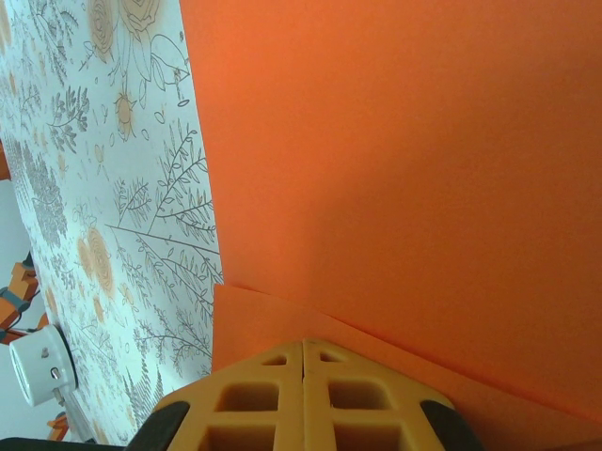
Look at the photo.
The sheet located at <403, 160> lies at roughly 63 mm from the camera.
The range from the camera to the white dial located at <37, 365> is 410 mm.
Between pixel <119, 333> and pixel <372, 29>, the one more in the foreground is pixel <372, 29>.
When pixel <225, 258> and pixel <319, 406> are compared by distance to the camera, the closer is pixel <319, 406>.
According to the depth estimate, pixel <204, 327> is 139 mm from the camera.
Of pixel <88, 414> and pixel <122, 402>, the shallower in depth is pixel <122, 402>.
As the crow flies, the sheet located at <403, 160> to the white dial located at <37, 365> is 497 mm.
